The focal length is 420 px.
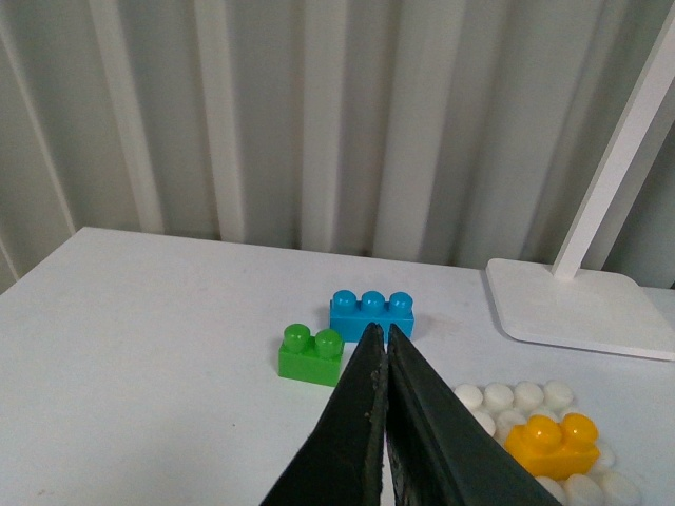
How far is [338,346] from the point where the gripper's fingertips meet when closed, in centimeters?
32.1

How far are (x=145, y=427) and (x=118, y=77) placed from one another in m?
0.471

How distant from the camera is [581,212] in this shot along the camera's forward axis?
21.07 inches

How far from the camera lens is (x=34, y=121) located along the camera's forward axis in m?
0.634

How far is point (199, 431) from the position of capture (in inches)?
15.38

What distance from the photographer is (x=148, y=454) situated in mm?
370

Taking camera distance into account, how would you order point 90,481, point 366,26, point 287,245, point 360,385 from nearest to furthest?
point 360,385 → point 90,481 → point 366,26 → point 287,245

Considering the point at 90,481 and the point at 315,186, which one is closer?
the point at 90,481

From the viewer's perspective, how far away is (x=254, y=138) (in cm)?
62.5

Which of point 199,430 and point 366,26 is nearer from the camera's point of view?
point 199,430

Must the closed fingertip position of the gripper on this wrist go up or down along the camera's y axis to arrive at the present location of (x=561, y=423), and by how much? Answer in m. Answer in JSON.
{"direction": "down", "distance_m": 0.119}

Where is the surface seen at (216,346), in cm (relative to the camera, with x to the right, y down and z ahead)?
(-13.7, 10.0, 48.1)

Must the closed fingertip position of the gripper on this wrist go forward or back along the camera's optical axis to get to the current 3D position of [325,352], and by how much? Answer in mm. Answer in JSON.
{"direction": "forward", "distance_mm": 312}

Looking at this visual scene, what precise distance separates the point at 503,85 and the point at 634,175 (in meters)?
0.216

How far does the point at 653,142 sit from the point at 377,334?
63.3 cm

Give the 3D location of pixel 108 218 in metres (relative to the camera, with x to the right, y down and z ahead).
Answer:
(-0.417, -0.074, 0.764)

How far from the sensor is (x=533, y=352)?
503mm

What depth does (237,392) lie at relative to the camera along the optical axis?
42.7 cm

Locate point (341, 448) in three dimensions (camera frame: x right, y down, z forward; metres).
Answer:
(0.001, 0.028, 0.062)

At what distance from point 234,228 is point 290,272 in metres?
0.154

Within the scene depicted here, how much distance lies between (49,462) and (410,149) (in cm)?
54.0

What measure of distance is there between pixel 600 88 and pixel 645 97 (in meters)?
0.123

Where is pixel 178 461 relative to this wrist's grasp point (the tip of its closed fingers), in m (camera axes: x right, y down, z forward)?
(-0.148, 0.159, 0.264)

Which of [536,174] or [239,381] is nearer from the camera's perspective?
[239,381]

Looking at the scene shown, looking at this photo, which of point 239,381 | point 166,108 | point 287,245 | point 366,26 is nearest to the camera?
point 239,381

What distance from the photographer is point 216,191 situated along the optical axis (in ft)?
2.220

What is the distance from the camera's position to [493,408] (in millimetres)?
404
